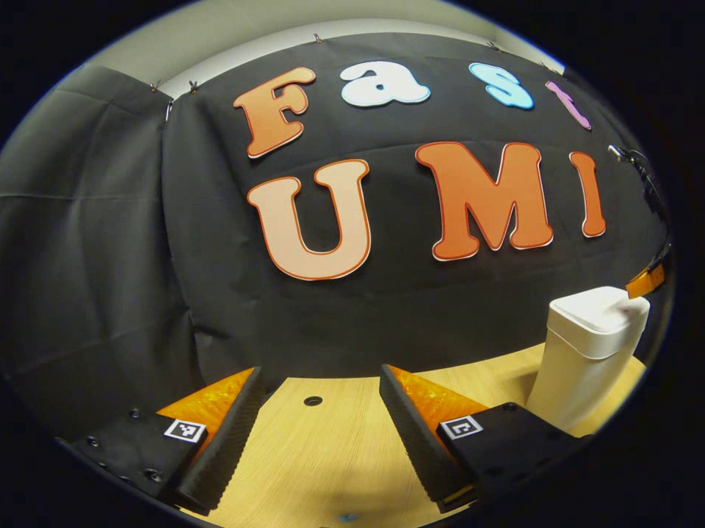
**If I drew a straight line from the point at <366, 160> to the point at <330, 129>, how long would it be?
[A] 9.4 centimeters
[B] 16.1 centimeters
[C] 27.6 centimeters
[D] 47.1 centimeters**
[A]

**Of the point at <330, 129> and the point at <410, 416>, which lies nearer to the camera?
[A] the point at <410, 416>
[B] the point at <330, 129>**
[A]

**Report the depth value at the point at <201, 219>.
[A] 45.3 centimeters
[B] 24.0 centimeters**
[A]

**What distance separates the point at <516, 295> from the camera?
[A] 66.2 centimeters
[B] 43.3 centimeters**
[B]

**What's the depth to the point at <427, 416>?
[A] 2.6 centimeters
[B] 3.8 centimeters
[C] 5.5 centimeters
[D] 7.9 centimeters**
[D]

